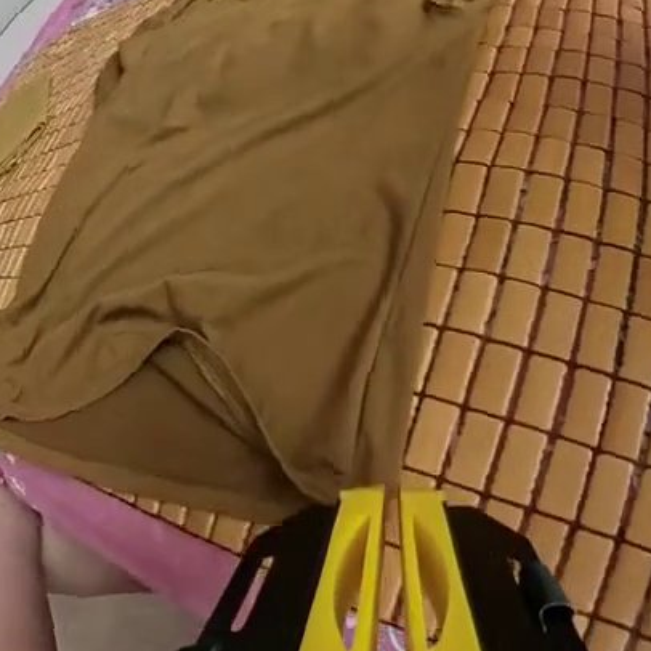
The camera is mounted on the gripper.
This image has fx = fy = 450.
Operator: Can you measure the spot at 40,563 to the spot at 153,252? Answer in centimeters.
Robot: 33.0 cm.
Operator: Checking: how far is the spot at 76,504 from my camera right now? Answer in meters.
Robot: 0.327 m.
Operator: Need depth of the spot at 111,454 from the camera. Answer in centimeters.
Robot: 29.3 cm.
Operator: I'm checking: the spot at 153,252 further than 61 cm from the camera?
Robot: No.
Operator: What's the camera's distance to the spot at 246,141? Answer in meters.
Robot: 0.348 m.
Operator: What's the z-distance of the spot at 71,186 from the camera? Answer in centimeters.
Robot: 44.3 cm.
